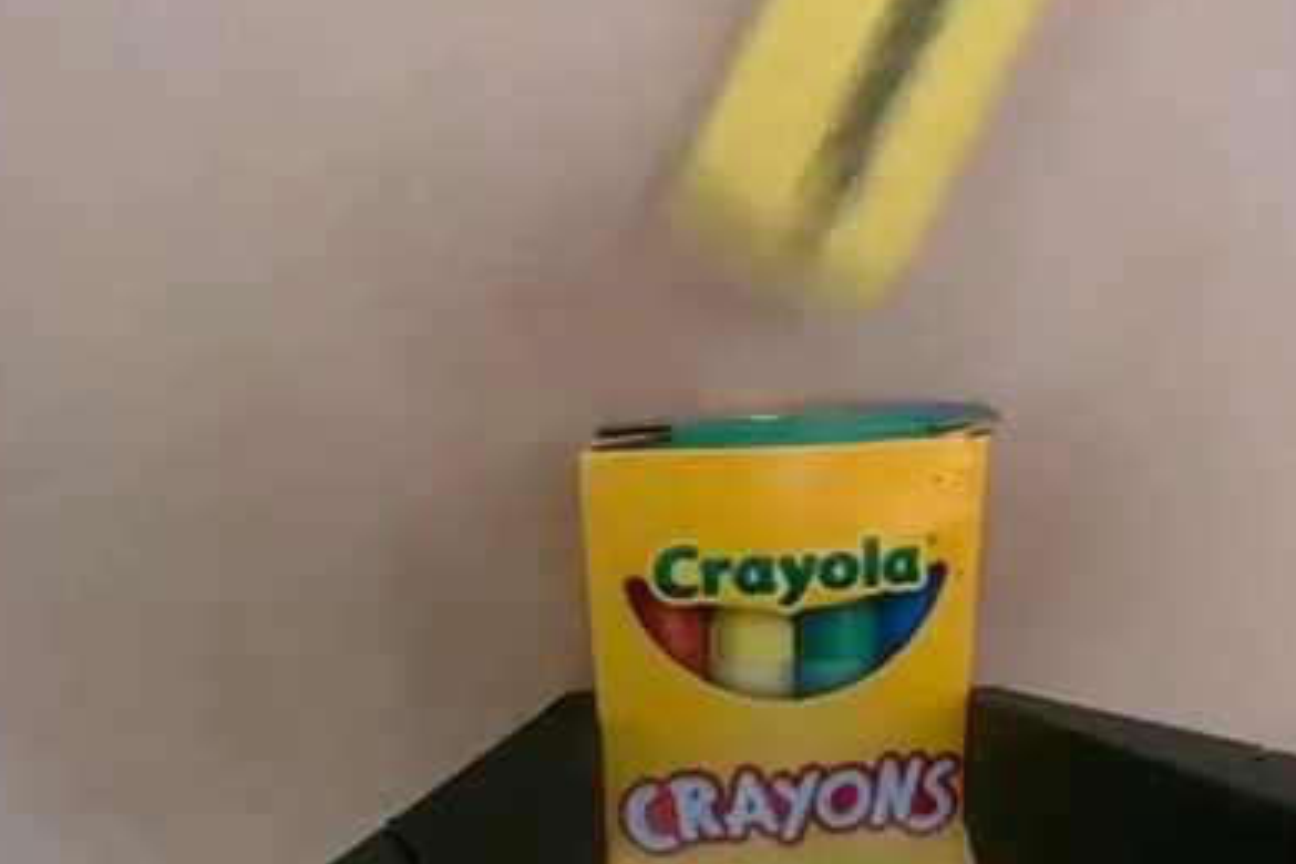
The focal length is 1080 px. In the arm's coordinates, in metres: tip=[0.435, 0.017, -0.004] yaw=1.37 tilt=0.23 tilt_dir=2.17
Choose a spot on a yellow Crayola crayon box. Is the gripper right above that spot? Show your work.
Yellow Crayola crayon box: pixel (779, 629)
Spot straight below the gripper: (802, 741)
Error right in the image ~ -0.005 m
Error up in the image ~ 0.014 m
Image right, in the arm's axes = (cos(yaw), sin(yaw)) = (cos(1.37), sin(1.37)) = (0.199, 0.980)
Image up, in the arm's axes = (-sin(yaw), cos(yaw)) = (-0.980, 0.199)
Move = error right * image right + error up * image up = -0.005 * (0.199, 0.980) + 0.014 * (-0.980, 0.199) = (-0.015, -0.002) m
Target = tip + move = (0.435, 0.017) + (-0.015, -0.002) = (0.420, 0.015) m
Length of the move = sqrt((-0.015)**2 + (-0.002)**2) = 0.015 m
Lined up (within 0.02 m)? 0.015 < 0.02, so yes
